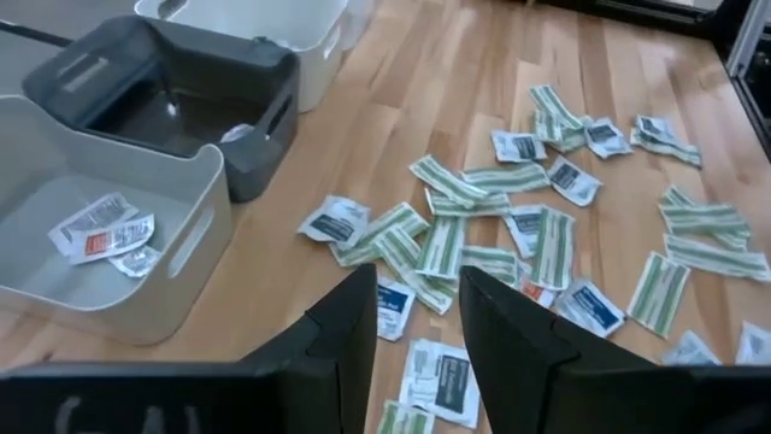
### How wide must the gripper open to fit around the white packet at (335, 223)?
(1) 0.07 m
(2) 0.05 m
(3) 0.16 m
(4) 0.11 m
(2)

### Would the green-and-white strip packet at (552, 265) go between two walls 0.064 m apart?
(1) No
(2) Yes
(2)

### Between the white packet at (335, 223) and the green-and-white strip packet at (552, 265), what's the distance?
(1) 0.29 m
(2) 0.44 m
(3) 0.20 m
(3)

